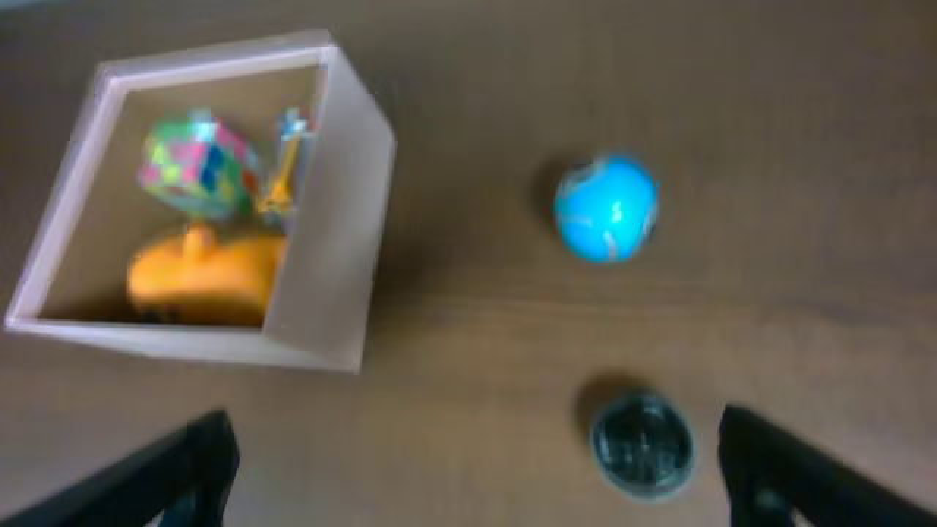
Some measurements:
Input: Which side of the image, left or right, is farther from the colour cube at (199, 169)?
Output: right
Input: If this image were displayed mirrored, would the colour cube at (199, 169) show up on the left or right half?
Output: right
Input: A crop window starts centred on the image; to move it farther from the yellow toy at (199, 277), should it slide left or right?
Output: right
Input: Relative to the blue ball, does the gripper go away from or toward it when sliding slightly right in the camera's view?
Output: toward
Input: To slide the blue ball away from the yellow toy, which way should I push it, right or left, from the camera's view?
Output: right
